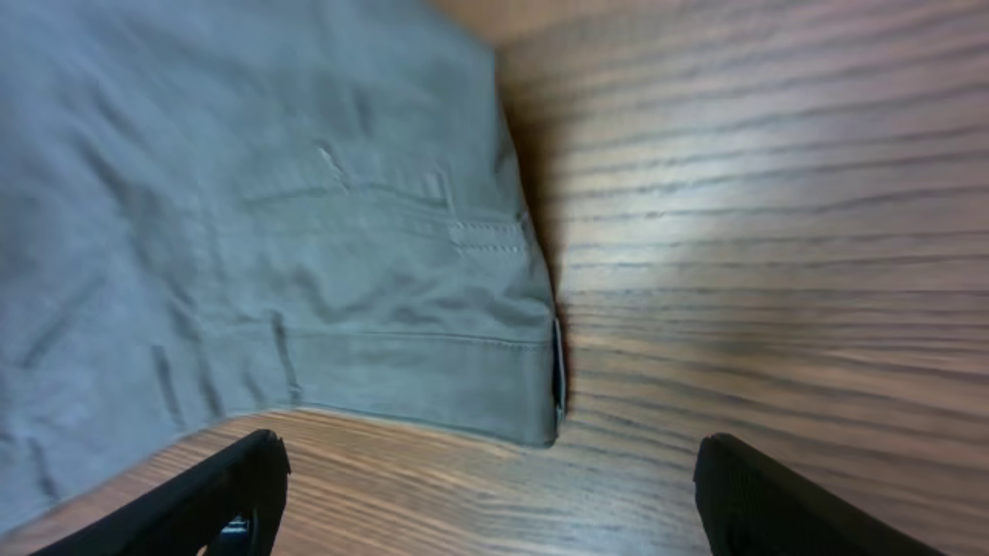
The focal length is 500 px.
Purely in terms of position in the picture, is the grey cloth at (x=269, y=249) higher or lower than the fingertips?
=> The grey cloth at (x=269, y=249) is higher in the picture.
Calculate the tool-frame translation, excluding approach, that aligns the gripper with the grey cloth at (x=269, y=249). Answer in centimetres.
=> The alignment correction needed for the grey cloth at (x=269, y=249) in the tool frame is 11.2 centimetres to the left and 2.2 centimetres down.
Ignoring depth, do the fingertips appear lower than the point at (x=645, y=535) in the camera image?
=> No.
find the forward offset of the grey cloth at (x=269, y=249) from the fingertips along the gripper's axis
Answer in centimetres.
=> The fingertips would come level with the grey cloth at (x=269, y=249) after a forward move of 16.2 centimetres.
